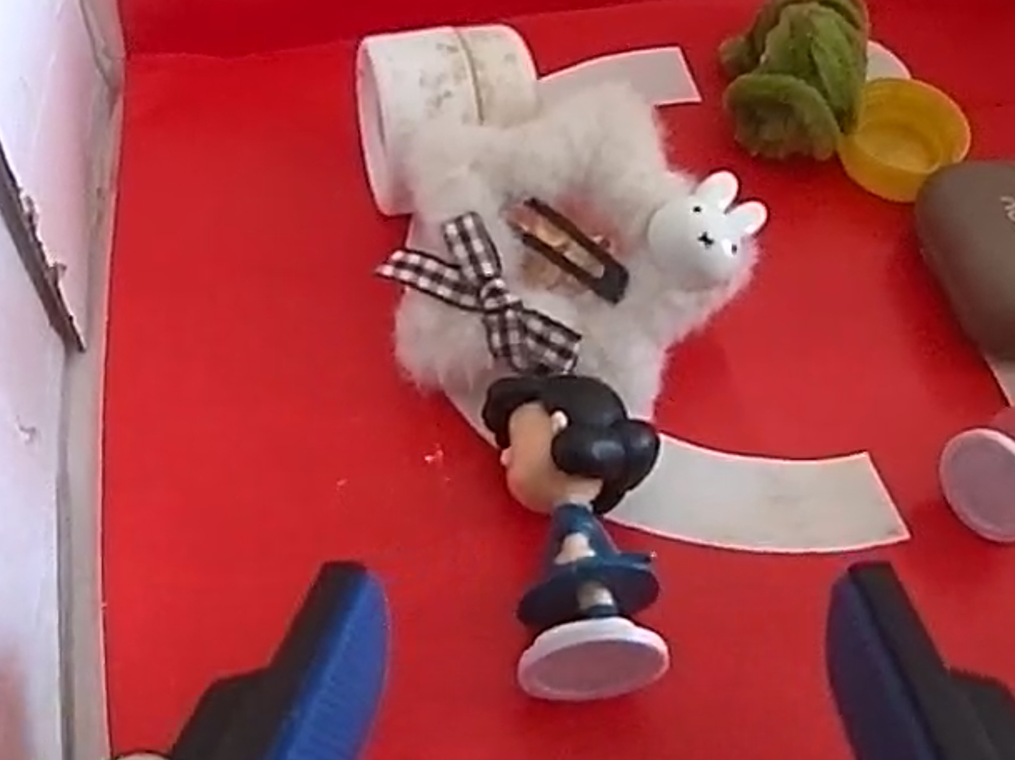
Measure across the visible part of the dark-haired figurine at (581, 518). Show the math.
True size: about 5.1 cm
Edges: (562, 373), (606, 697)
Size in the image = sqrt((606 - 562)^2 + (697 - 373)^2) = 327 px
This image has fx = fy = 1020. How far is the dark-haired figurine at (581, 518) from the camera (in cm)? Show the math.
Distance = focal length * true size / size in the image = 1020 * 5.1 / 327 = 15.9 cm
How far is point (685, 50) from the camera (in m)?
0.25
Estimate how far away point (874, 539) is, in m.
0.17
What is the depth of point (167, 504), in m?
0.16
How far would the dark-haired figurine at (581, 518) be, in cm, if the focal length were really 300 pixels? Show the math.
Distance = focal length * true size / size in the image = 300 * 5.1 / 327 = 4.7 cm
